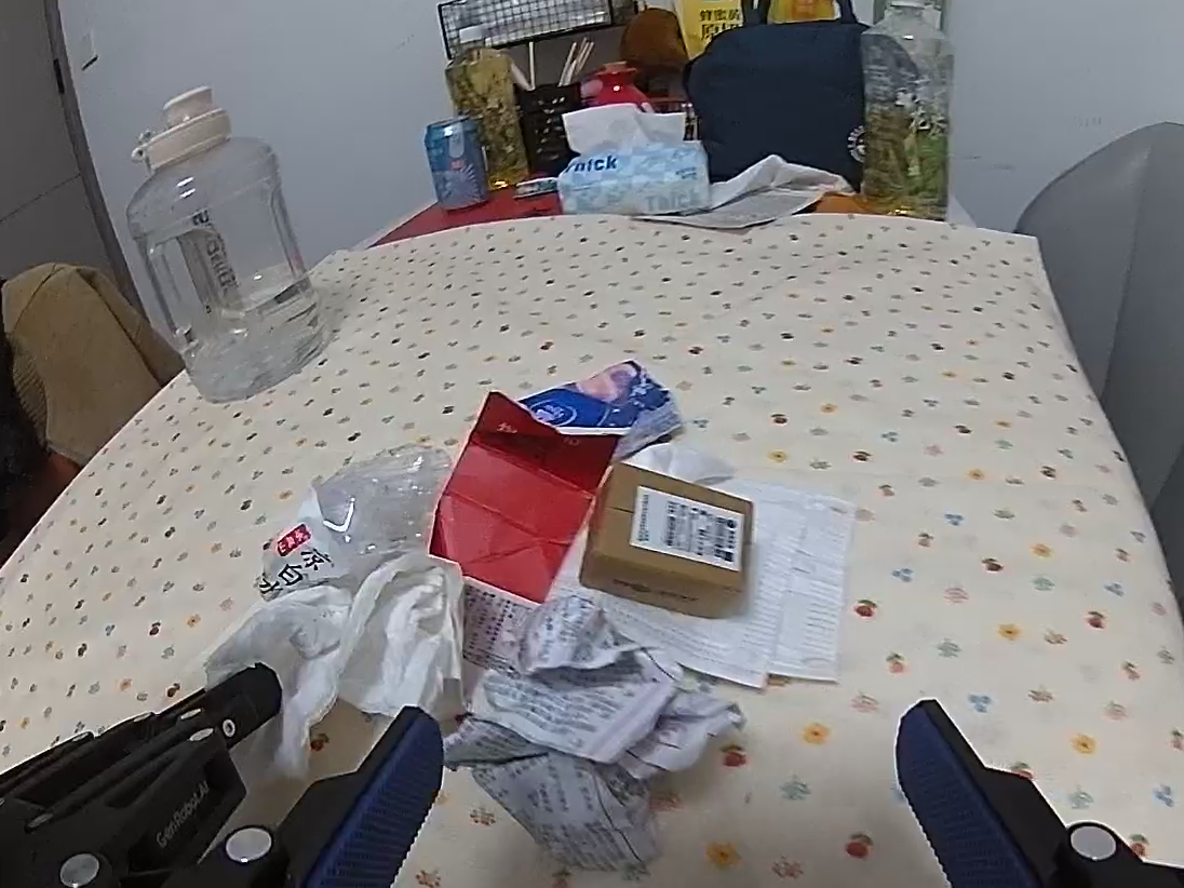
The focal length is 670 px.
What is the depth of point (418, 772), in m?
0.10
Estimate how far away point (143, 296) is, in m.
1.31
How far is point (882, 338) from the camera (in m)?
0.37
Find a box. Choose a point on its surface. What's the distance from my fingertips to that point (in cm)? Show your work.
Where the fingertips would meet: pixel (670, 711), depth ~ 12.9 cm
Box: pixel (674, 545), depth ~ 19.1 cm
Ahead = object depth - fingertip depth = 19.1 - 12.9 = 6.2 cm
Right of the fingertips ~ 0.2 cm
Down from the fingertips ~ -3.2 cm
Distance = sqrt(ahead**2 + right**2 + down**2) = sqrt(6.2**2 + 0.2**2 + (-3.2)**2) = 7.0 cm
